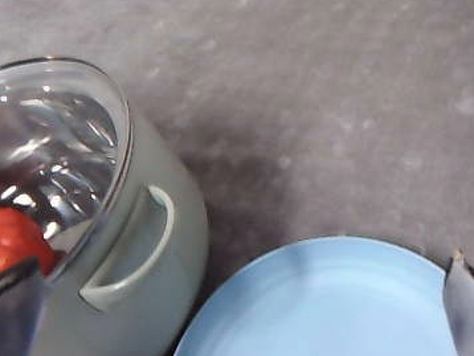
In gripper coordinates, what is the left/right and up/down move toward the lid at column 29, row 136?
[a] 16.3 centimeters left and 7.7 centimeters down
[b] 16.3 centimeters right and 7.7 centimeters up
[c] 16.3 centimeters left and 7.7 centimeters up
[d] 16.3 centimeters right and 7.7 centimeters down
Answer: a
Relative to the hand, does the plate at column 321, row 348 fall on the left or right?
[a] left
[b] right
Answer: b
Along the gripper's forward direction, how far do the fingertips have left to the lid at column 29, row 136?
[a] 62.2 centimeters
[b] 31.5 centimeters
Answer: b
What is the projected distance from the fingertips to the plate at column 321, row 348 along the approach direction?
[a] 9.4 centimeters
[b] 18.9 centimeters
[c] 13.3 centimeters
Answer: b
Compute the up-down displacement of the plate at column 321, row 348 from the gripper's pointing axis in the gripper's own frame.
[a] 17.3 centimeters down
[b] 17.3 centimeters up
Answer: a
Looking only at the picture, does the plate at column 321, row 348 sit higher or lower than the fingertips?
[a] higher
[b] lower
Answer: b
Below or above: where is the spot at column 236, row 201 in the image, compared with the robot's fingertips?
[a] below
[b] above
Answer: b
